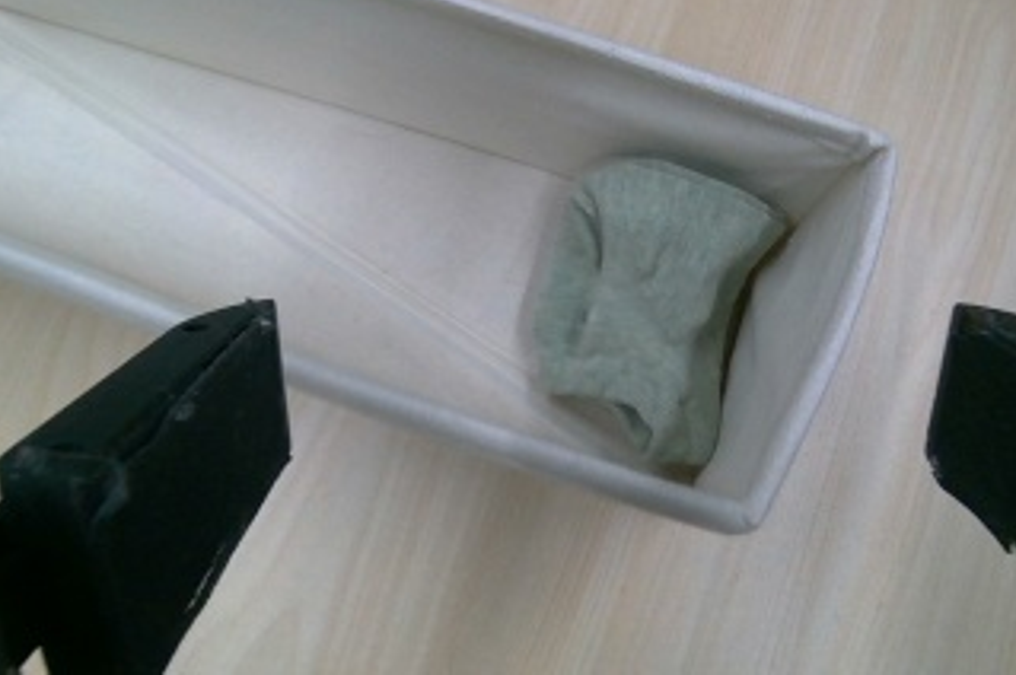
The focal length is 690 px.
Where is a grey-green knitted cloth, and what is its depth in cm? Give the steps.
Location: (670, 237)
Edge pixels: (613, 412), (690, 172)
Size in pixels = √((690 − 613)² + (412 − 172)²) = 252 px
Physical size ≈ 7.6 cm
Depth = focal length × physical size / size in pixels = 690 × 7.6 / 252 = 20.8 cm
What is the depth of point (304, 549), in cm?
24.8
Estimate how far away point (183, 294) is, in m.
0.263
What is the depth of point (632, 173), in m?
0.202
